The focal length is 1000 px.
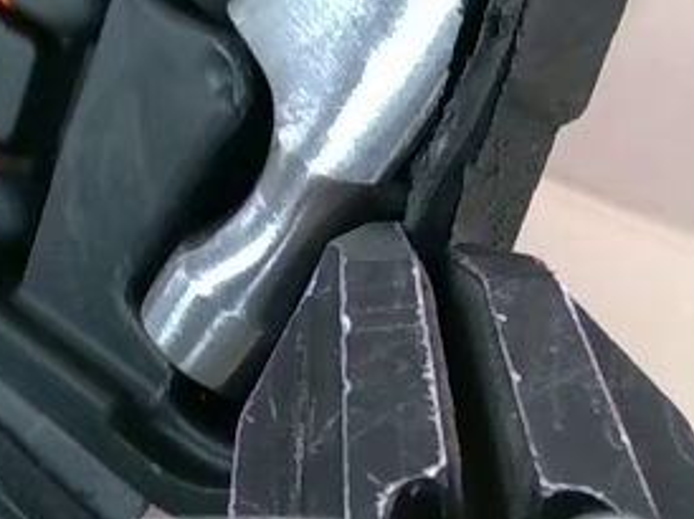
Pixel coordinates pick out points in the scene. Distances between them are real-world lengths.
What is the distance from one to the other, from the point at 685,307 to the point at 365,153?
9.9 cm

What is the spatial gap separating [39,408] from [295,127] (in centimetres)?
6.3

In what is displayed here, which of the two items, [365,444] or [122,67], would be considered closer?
[365,444]

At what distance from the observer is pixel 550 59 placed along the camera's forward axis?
0.103m

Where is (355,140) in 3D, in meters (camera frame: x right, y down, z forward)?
(0.001, -0.013, 0.106)

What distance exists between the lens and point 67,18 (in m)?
0.139

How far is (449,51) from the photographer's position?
0.101 meters

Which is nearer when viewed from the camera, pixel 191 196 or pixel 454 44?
pixel 454 44

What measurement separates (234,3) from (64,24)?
0.108 feet

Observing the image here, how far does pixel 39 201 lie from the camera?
151mm

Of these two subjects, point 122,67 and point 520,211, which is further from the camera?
point 122,67

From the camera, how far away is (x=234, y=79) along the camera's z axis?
11.9cm

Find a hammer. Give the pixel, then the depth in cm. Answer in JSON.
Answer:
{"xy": [343, 115], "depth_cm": 10.7}

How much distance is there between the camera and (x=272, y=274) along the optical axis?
113 mm

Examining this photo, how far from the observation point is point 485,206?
10.8 centimetres

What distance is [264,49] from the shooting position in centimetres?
11.6

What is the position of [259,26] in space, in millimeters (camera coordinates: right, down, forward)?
(-10, -27, 116)

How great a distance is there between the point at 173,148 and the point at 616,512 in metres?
0.086
